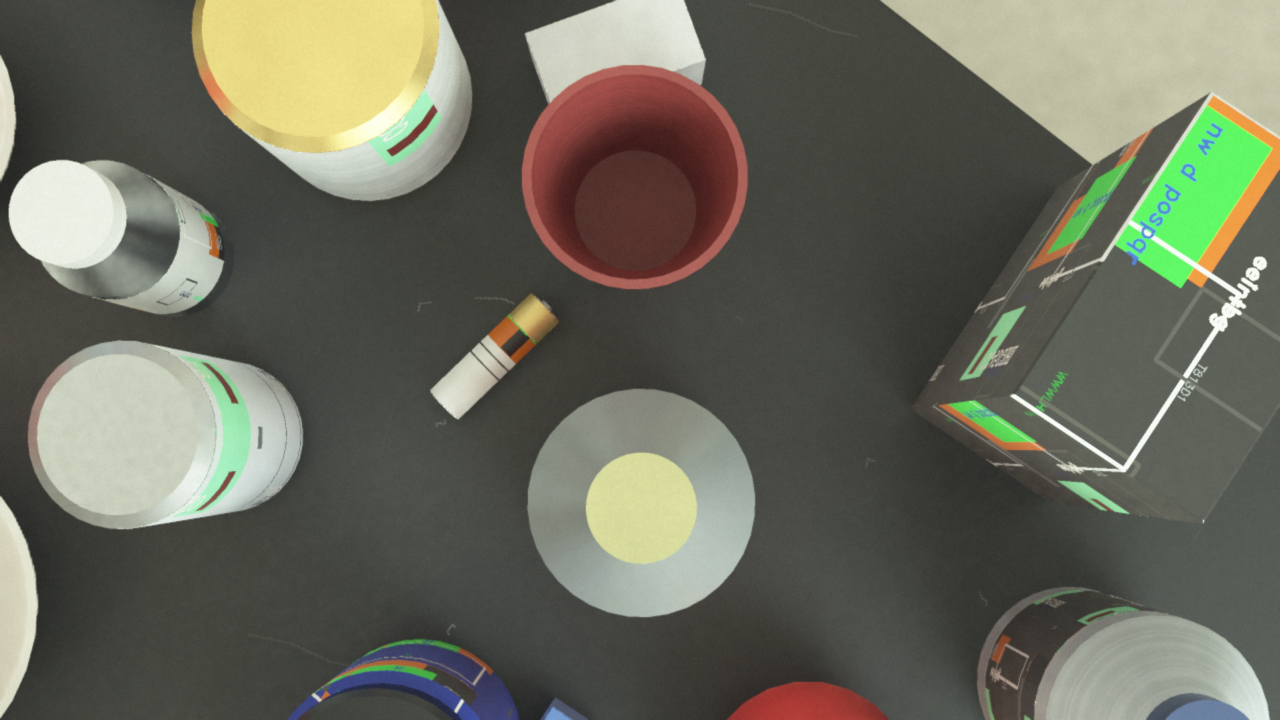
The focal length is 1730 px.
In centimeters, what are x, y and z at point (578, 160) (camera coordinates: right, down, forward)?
(-2.1, -6.9, 59.6)

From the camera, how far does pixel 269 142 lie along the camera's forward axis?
514 millimetres

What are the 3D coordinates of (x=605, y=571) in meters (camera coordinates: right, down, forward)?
(-0.010, 0.061, 0.494)

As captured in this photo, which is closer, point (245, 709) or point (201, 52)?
point (201, 52)

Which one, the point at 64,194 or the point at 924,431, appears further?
the point at 924,431

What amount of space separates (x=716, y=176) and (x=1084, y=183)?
12.0 cm

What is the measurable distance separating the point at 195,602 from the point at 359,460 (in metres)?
0.077

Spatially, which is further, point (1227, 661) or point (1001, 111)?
point (1001, 111)

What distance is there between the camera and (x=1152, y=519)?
0.615 m

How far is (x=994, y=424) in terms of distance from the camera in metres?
0.518

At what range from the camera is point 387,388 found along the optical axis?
617 mm

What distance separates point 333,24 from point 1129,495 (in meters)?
0.267

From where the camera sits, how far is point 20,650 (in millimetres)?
584

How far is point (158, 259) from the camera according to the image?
53.2cm

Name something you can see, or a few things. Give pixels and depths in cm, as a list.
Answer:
- battery (494, 356): 60.3 cm
- bottle (122, 236): 51.3 cm

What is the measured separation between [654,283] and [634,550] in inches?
4.05

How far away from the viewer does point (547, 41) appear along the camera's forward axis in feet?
1.909

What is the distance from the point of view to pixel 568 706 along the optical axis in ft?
2.002
